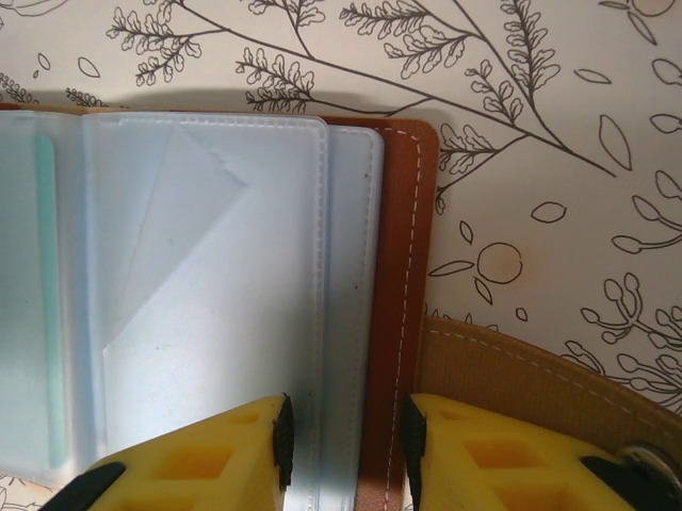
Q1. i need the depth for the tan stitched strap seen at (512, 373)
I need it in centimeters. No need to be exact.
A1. 9 centimeters

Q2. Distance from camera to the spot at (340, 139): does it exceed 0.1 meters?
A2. No

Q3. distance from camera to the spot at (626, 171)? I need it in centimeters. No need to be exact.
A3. 8 centimeters

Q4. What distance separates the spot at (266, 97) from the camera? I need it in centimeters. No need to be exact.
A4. 9 centimeters

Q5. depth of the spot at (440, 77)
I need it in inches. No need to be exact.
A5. 3 inches

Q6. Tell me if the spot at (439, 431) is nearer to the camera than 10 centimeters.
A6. Yes

